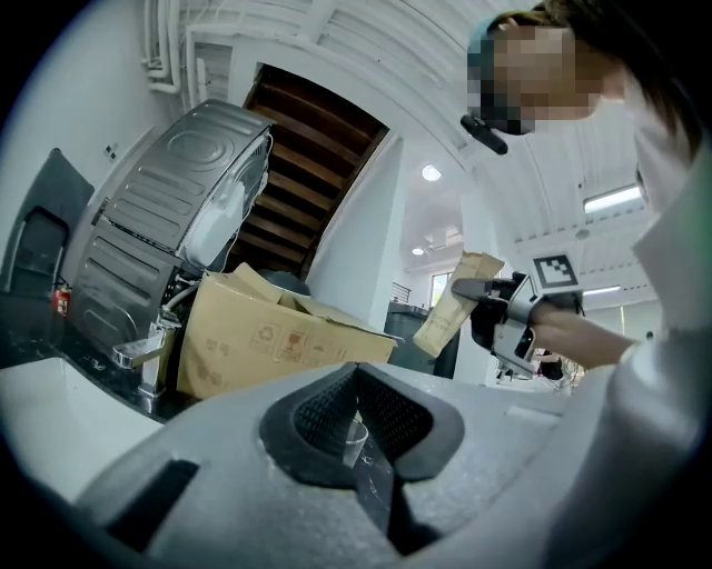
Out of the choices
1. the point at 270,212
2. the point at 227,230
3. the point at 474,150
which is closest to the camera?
the point at 227,230

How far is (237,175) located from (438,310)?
966mm

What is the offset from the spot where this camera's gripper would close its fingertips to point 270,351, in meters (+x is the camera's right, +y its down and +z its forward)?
(-0.194, 0.103, 0.217)

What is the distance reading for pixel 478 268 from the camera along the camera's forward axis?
10.35 inches

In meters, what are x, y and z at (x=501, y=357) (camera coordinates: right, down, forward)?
(0.186, 0.100, 0.166)

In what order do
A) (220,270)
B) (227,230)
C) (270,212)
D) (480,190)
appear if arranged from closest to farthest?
(227,230)
(220,270)
(480,190)
(270,212)

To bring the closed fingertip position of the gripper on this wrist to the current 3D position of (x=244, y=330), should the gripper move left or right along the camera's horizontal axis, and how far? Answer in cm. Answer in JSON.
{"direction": "left", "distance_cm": 24.5}

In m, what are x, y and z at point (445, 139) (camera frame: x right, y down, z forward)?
(0.774, -1.228, 1.109)

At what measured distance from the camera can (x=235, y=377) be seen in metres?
0.291

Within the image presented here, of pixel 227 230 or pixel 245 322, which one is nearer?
pixel 245 322

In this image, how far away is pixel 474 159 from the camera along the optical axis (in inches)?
46.95

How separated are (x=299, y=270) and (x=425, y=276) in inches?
151.02

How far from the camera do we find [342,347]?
394 millimetres

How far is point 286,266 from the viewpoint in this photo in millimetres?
2288

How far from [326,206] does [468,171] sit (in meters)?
1.499

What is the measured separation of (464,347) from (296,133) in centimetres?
224.9

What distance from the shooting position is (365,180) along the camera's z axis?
1672 mm

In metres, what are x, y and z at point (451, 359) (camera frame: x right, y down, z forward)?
(0.798, 0.675, 1.238)

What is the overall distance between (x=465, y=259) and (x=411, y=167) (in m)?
1.201

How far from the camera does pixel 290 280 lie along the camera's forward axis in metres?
1.256

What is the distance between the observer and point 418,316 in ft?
3.314

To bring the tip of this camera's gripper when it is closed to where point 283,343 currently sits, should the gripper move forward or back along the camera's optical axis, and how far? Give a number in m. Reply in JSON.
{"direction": "forward", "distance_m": 0.228}

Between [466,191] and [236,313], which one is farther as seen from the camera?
[466,191]

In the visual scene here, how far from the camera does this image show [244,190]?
0.722 meters

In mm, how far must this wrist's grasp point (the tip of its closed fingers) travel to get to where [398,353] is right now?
914

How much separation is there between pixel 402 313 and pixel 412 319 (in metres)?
0.080

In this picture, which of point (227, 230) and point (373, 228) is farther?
point (373, 228)
